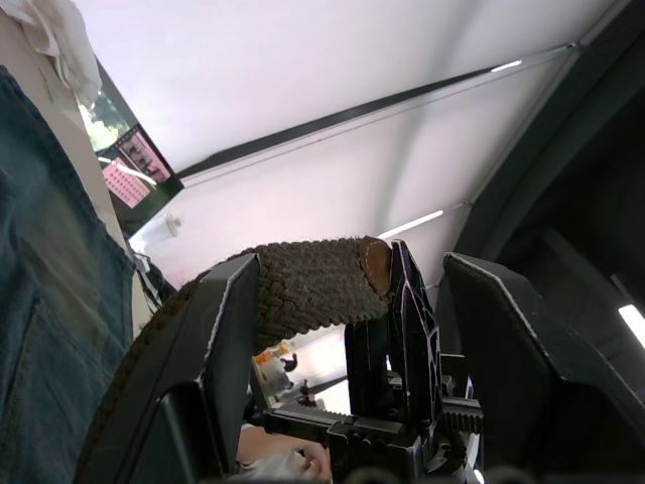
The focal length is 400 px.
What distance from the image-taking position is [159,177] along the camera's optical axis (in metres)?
1.06

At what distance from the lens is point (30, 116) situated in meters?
0.41

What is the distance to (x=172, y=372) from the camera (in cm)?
6.1

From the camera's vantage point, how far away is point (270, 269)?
0.350 ft

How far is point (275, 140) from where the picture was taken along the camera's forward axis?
1415 millimetres

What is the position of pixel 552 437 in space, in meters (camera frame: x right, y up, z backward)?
(0.036, -0.031, -0.062)

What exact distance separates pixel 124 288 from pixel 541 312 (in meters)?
0.54

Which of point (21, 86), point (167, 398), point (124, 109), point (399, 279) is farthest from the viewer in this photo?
point (124, 109)

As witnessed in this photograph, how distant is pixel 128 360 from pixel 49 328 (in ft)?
0.95

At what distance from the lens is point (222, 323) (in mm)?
71

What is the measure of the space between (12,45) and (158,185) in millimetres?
623

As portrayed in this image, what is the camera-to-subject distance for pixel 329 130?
4.900 feet

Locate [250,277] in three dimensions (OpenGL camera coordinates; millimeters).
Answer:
(-17, -8, -93)

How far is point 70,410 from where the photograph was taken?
0.29 metres

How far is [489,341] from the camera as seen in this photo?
0.08 metres

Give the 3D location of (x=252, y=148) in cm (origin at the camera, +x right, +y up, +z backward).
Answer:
(-25.1, 33.0, -140.2)

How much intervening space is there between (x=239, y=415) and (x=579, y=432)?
0.06 meters

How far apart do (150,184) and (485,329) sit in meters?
1.10

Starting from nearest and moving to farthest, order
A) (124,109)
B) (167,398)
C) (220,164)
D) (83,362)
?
1. (167,398)
2. (83,362)
3. (124,109)
4. (220,164)

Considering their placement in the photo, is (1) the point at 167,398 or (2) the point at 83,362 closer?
(1) the point at 167,398

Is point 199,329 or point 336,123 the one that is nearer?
point 199,329

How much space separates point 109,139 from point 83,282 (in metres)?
0.59

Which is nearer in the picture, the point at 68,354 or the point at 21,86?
the point at 68,354
